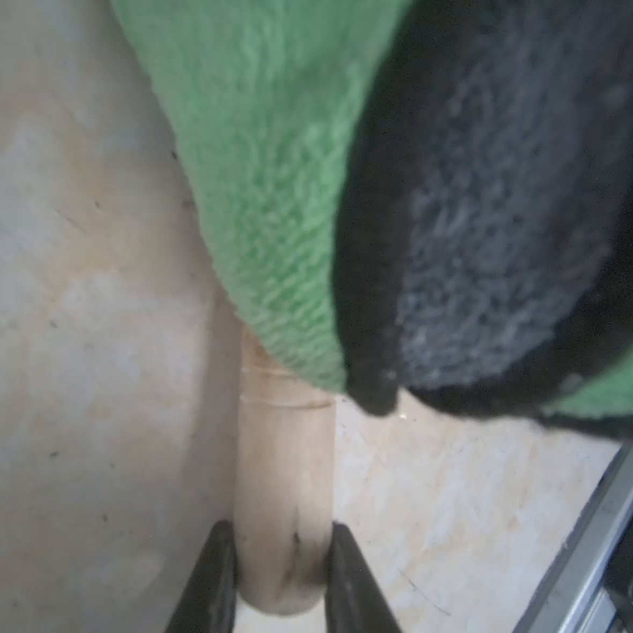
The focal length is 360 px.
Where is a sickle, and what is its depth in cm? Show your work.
Location: (284, 479)
Endpoints: (236, 470), (333, 474)
Apparent size = √((333 - 236)² + (474 - 470)²) = 97 px
Real size ≈ 2.2 cm
Depth = focal length · real size / apparent size = 360 · 2.2 / 97 = 8.2 cm
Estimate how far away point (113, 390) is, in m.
0.079
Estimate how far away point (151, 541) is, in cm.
8.5
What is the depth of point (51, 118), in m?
0.070
